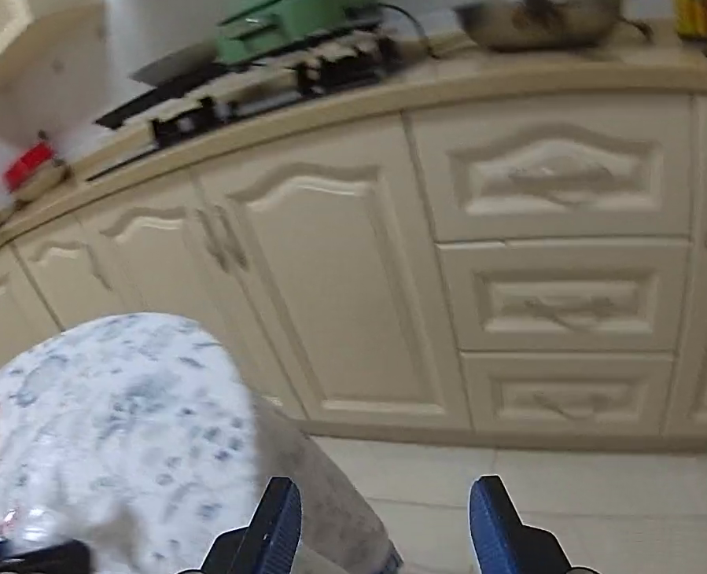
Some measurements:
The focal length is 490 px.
Find the difference in distance from the camera, the surface at x=635, y=174 versus the surface at x=86, y=388. Answer in inches.
Answer: 8.6in
distance from camera to the surface at x=404, y=309? Answer in inches.
Answer: 34.0in
Between the surface at x=587, y=292 and the surface at x=165, y=487, which is nearer the lens?
Answer: The surface at x=165, y=487
Need depth of the surface at x=116, y=75 from the camera. Answer in inches.
Answer: 56.6in
Need depth of the surface at x=205, y=319 from the camera. Answer in inches.
Answer: 42.2in
What's the 3D distance the surface at x=116, y=75 to the surface at x=86, y=388? Answer in inches.
Answer: 58.5in
